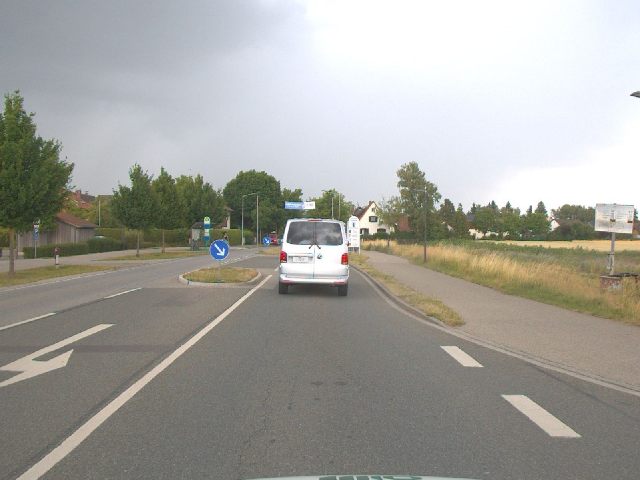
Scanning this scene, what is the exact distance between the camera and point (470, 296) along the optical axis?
1744cm

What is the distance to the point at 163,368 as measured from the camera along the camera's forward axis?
7415mm

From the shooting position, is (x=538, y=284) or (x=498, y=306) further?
(x=538, y=284)

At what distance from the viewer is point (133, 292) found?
56.2 ft

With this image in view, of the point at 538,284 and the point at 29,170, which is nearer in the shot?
the point at 538,284

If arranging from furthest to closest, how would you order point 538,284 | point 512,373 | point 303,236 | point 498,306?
point 538,284, point 303,236, point 498,306, point 512,373

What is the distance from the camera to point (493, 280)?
2312 cm

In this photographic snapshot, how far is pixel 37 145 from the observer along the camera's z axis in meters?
28.1

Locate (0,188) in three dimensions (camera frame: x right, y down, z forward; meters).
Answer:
(-12.98, -2.00, 26.58)

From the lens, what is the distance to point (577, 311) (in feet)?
46.6

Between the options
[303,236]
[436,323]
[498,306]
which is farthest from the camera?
[303,236]

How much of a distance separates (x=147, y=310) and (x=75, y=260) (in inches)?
1258

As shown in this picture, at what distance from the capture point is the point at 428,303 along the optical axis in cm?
1434

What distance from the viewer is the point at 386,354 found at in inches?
340

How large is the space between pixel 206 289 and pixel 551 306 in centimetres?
912

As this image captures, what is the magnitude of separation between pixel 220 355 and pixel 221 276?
14.3m

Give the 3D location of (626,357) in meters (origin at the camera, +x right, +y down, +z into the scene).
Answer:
(4.18, 1.53, 8.72)

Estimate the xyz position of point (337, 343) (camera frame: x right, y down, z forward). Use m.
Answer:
(0.26, 1.44, 9.50)

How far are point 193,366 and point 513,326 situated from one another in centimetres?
633

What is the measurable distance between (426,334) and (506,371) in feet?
9.86

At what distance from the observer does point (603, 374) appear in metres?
7.54

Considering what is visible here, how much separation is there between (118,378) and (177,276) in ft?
58.0

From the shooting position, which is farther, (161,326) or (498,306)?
(498,306)
